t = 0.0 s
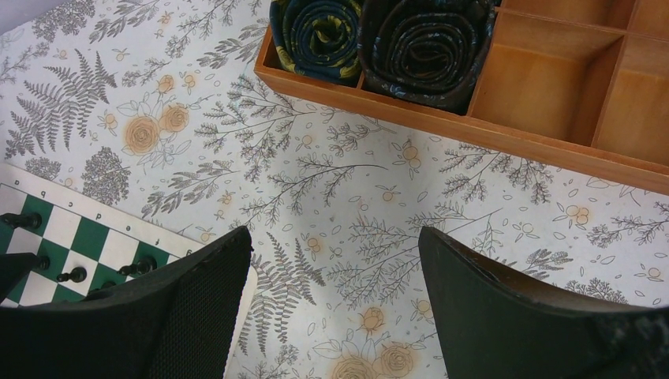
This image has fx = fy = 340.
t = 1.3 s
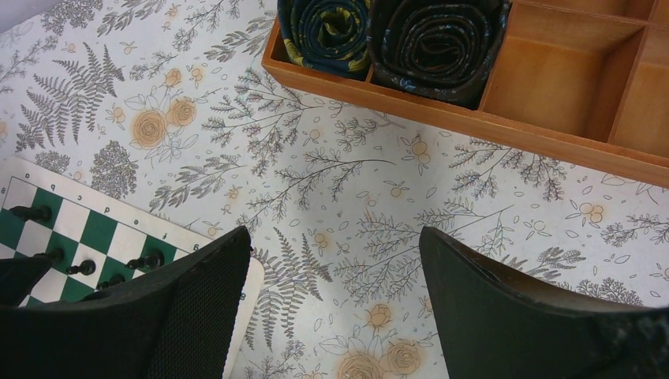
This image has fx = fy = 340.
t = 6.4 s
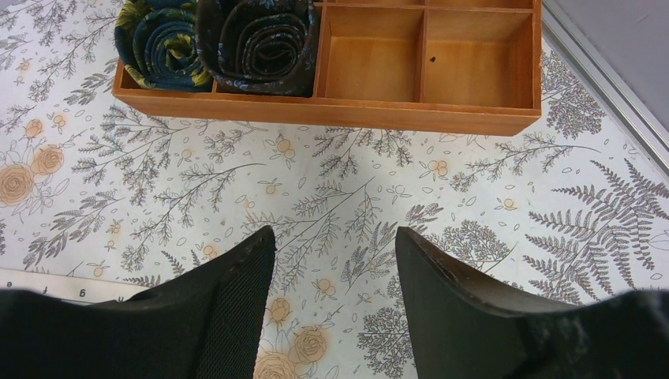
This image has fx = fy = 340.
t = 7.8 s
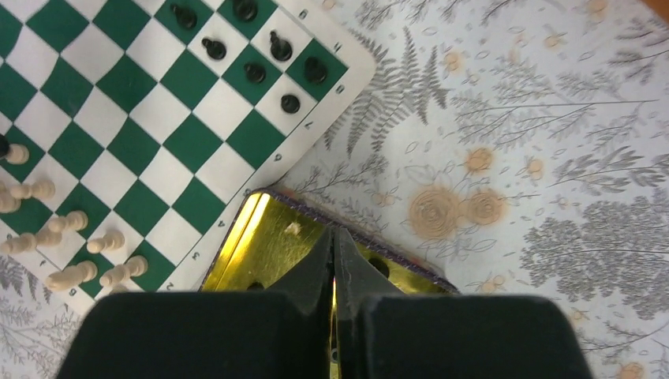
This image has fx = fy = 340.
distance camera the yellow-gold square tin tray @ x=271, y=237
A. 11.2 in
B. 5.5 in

A

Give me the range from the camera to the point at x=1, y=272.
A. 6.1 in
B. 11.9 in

B

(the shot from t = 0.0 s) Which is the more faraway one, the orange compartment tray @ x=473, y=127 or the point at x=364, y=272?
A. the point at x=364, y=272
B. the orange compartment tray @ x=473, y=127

A

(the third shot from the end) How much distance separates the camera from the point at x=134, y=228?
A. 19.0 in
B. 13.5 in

B

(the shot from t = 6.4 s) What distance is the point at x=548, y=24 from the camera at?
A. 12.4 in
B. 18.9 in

A

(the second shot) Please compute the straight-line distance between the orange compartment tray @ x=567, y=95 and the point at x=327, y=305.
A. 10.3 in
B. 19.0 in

A

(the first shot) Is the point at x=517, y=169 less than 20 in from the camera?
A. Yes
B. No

A

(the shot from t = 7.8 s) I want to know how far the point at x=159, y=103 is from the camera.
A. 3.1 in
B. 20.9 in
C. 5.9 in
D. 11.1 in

D

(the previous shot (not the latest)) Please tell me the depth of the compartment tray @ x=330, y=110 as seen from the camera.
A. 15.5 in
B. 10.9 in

B

